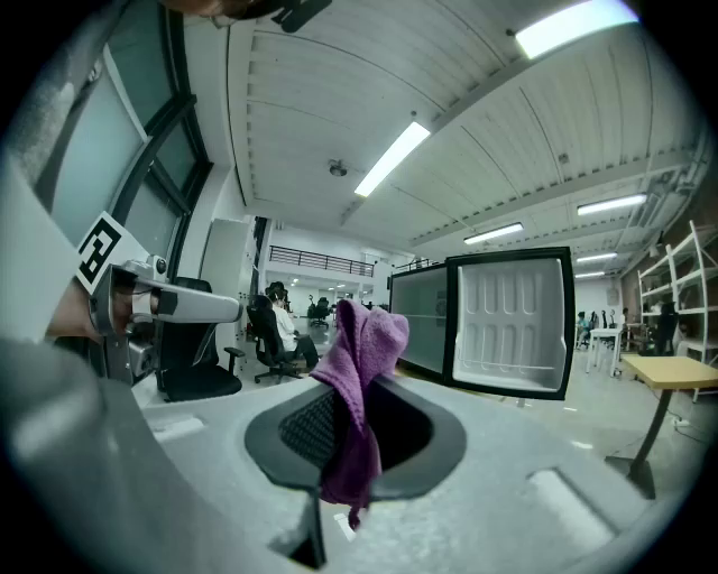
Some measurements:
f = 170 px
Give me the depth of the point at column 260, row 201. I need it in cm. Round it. approx. 270 cm
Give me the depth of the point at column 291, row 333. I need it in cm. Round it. approx. 184 cm
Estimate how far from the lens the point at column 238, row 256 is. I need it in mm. approx. 1502 mm
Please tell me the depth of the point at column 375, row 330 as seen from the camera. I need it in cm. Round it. approx. 10 cm
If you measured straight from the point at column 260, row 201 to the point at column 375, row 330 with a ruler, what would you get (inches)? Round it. approx. 142 in
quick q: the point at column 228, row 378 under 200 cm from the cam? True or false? true
